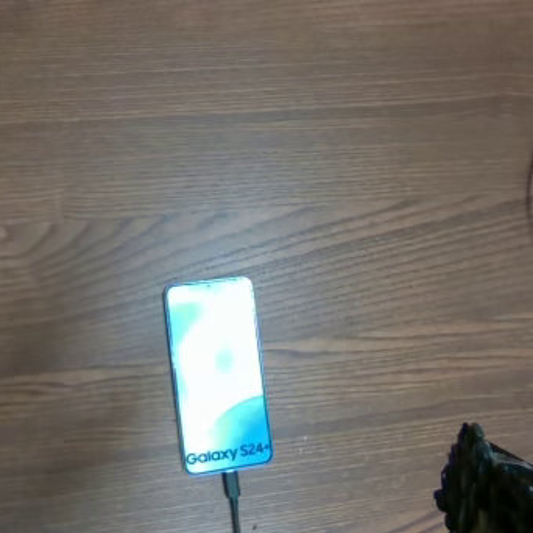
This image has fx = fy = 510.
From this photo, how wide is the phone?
0.074m

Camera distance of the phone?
0.428m

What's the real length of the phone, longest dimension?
0.158m

